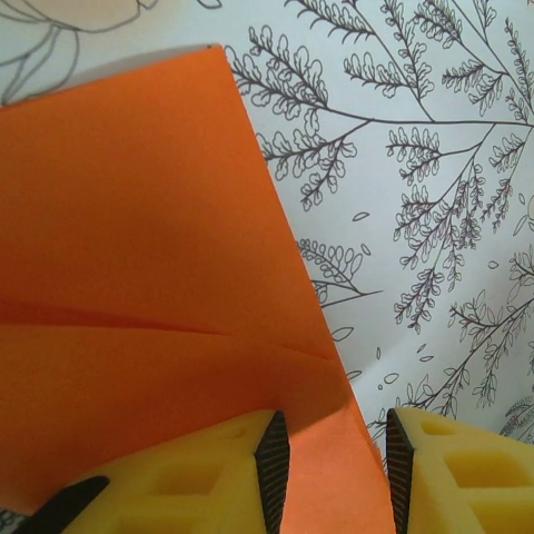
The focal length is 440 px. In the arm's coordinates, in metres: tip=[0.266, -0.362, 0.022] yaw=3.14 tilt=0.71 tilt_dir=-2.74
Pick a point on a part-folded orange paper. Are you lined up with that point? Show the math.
Part-folded orange paper: pixel (142, 312)
Spot straight below the gripper: (319, 416)
Error right in the picture ≈ -0.035 m
Error up in the picture ≈ 0.032 m
Picture right, in the arm's axes = (cos(yaw), sin(yaw)) = (cos(3.14), sin(3.14)) = (-1.000, 0.002)
Picture up, in the arm's axes = (-sin(yaw), cos(yaw)) = (-0.002, -1.000)
Move = error right × picture right + error up × picture up = -0.035 × (-1.000, 0.002) + 0.032 × (-0.002, -1.000) = (0.035, -0.032) m
Goal = tip + move = (0.266, -0.362) + (0.035, -0.032) = (0.301, -0.394) m
Distance to move = √(0.035² + (-0.032)²) = 0.047 m
Lined up (within 0.02 m)? 0.047 ≥ 0.02, so no
